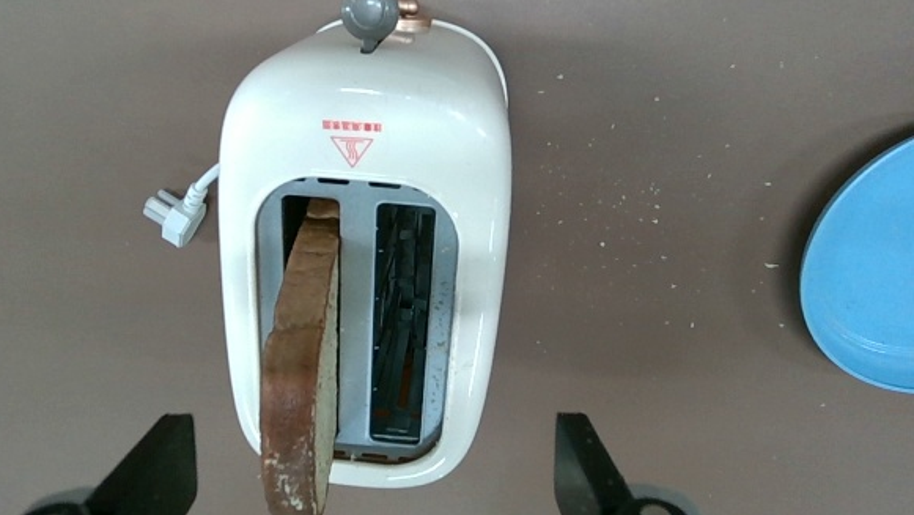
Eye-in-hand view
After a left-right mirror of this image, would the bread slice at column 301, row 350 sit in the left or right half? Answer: Right
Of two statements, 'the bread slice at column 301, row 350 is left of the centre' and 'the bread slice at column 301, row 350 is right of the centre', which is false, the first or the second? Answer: The second
